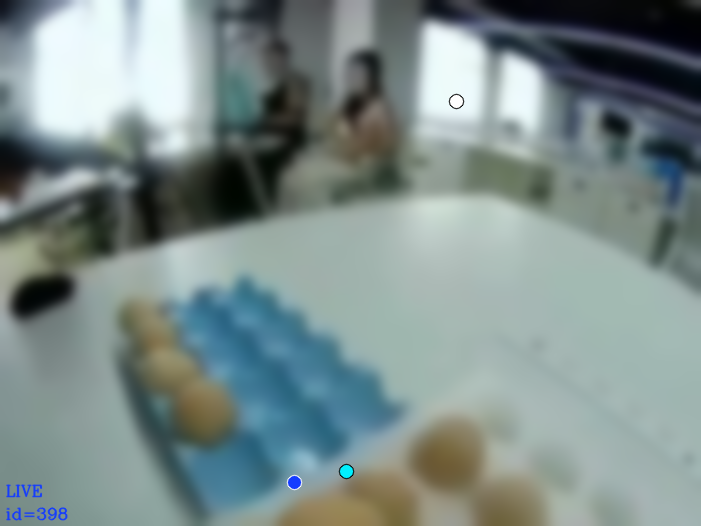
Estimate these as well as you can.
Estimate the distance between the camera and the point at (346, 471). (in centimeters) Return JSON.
{"answer_cm": 18.2}
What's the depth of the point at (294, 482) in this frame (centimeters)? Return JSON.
{"answer_cm": 17.2}
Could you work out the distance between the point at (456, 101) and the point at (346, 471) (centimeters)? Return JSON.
{"answer_cm": 607.5}
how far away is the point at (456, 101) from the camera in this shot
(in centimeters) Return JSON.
{"answer_cm": 543.6}
